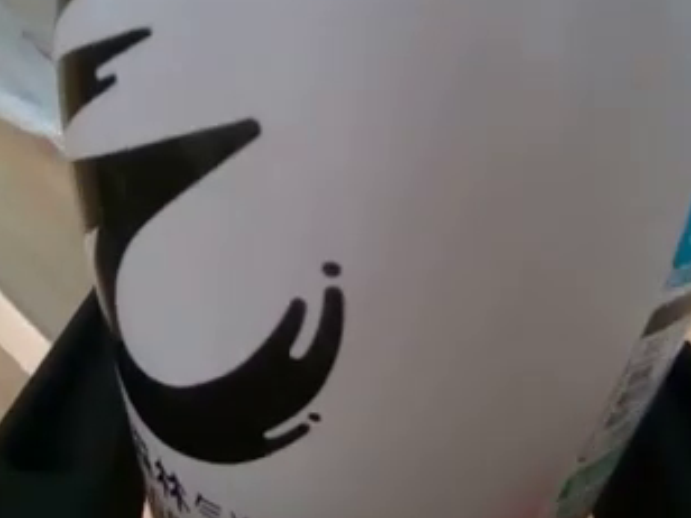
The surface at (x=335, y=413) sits 69 millimeters from the camera.
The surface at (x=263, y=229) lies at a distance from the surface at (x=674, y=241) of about 36 millimeters.
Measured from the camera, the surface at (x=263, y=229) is 63 millimeters away.
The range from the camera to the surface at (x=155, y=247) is 68 millimeters.
